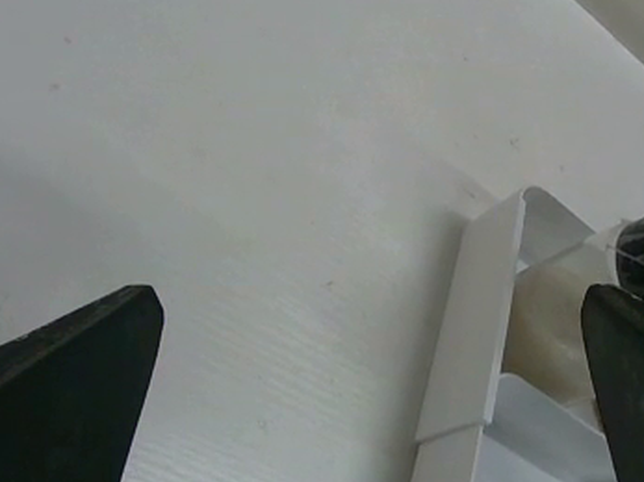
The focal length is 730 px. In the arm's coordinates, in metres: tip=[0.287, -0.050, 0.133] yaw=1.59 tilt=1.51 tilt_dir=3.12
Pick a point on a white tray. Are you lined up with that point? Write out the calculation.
White tray: at (509, 466)
Where the gripper would land if lowered straight down: (139, 447)
Gap right in the image ≈ 0.160 m
Gap up in the image ≈ 0.022 m (as if seen from straight overhead; perspective puts the point's pixel below the landing spot)
Image right, in the arm's axes = (cos(yaw), sin(yaw)) = (cos(1.59), sin(1.59)) = (-0.019, 1.000)
Image up, in the arm's axes = (-sin(yaw), cos(yaw)) = (-1.000, -0.019)
Move = gap right * image right + gap up * image up = 0.160 * (-0.019, 1.000) + 0.022 * (-1.000, -0.019) = (-0.025, 0.160) m
New position = tip + move = (0.287, -0.050) + (-0.025, 0.160) = (0.262, 0.110) m
Length of the move = sqrt((-0.025)^2 + 0.160^2) = 0.162 m
Lined up (within 0.02 m)? 0.162 >= 0.02, so no
